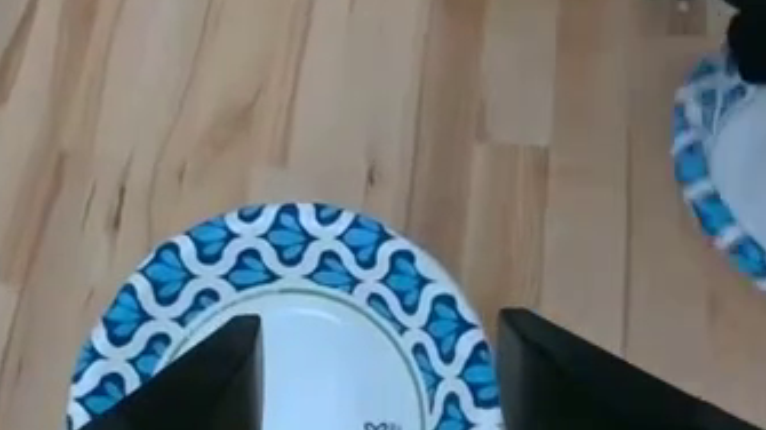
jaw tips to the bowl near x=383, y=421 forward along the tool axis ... 191mm.
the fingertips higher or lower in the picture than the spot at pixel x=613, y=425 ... Higher.
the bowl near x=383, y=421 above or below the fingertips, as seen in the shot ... Below.
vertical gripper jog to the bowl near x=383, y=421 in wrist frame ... 149mm down.
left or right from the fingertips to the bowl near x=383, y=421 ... Right.
